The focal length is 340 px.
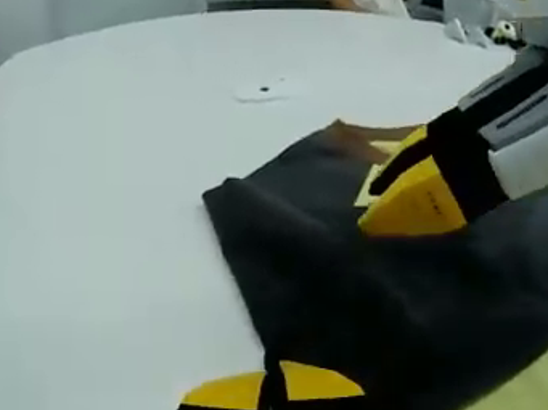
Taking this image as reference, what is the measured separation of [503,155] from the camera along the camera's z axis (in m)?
0.10

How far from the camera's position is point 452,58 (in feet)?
1.80

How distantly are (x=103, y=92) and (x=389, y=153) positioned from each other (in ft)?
1.03

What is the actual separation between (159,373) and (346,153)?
183mm

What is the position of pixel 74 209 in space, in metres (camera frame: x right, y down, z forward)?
(-0.128, 0.002, 0.192)

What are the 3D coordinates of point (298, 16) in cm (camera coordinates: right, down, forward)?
(6.1, -45.0, 72.7)

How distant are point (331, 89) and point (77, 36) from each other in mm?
709

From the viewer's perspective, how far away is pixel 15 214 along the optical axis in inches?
7.31

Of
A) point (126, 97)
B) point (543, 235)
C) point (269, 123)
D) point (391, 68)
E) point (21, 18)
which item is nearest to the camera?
point (543, 235)

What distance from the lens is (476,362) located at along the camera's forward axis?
11.6 cm

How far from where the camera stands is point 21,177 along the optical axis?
0.22 meters

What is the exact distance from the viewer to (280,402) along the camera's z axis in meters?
0.09

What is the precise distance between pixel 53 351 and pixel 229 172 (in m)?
0.15

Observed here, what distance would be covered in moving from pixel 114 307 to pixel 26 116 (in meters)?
0.31

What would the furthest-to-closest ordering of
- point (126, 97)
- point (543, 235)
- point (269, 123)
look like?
point (126, 97), point (269, 123), point (543, 235)

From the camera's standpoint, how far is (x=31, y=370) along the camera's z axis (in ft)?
0.36

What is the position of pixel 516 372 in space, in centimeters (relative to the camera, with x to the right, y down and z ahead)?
(11.4, 7.6, 11.4)

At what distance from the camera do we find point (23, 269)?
0.15 metres

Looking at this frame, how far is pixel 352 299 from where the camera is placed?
5.43 inches

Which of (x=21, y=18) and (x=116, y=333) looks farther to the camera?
(x=21, y=18)

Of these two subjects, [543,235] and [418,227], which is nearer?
[418,227]

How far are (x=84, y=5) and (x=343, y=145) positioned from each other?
88.4cm

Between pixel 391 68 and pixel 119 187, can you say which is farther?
pixel 391 68
